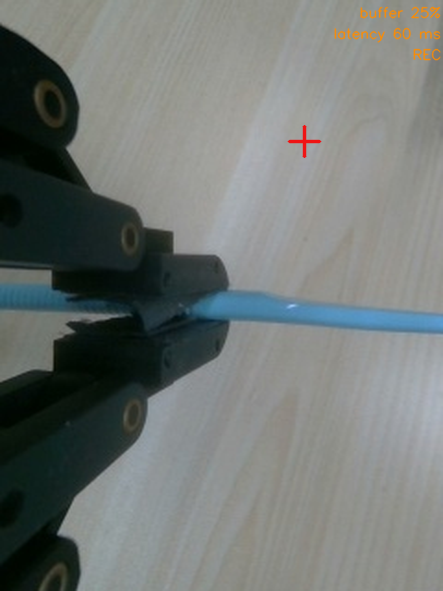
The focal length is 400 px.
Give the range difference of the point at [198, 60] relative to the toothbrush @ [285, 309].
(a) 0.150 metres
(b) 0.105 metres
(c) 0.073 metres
(c) 0.073 metres
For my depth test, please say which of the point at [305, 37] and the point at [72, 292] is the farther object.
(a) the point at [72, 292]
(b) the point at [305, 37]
(b) the point at [305, 37]
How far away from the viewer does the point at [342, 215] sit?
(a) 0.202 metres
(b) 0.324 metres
(a) 0.202 metres
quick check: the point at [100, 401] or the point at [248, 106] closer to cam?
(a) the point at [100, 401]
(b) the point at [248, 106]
(a) the point at [100, 401]
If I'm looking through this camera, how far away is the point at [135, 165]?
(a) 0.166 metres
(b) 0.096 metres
(a) 0.166 metres
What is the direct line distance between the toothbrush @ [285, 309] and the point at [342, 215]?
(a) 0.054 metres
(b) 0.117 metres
(b) 0.117 metres
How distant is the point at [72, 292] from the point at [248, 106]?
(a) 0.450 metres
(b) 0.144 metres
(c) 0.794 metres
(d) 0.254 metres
(b) 0.144 metres
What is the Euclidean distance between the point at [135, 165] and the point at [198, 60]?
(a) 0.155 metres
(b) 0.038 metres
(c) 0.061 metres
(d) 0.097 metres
(c) 0.061 metres
